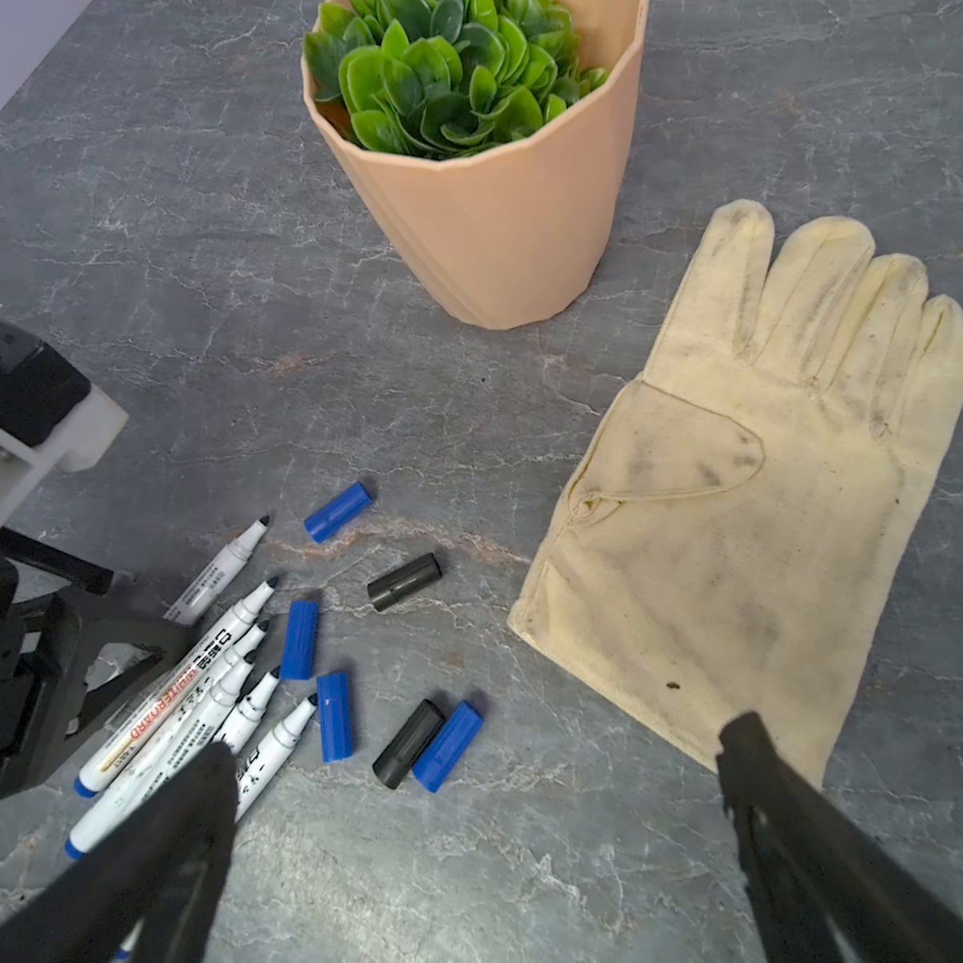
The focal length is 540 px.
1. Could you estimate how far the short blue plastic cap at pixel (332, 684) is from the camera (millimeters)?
approx. 246 mm
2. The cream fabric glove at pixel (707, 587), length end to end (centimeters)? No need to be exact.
approx. 24 cm
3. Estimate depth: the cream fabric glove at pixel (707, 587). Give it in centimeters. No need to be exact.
approx. 23 cm
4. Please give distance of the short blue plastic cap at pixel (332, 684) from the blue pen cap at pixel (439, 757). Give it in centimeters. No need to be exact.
approx. 6 cm
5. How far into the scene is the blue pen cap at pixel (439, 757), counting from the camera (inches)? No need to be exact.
approx. 9 in
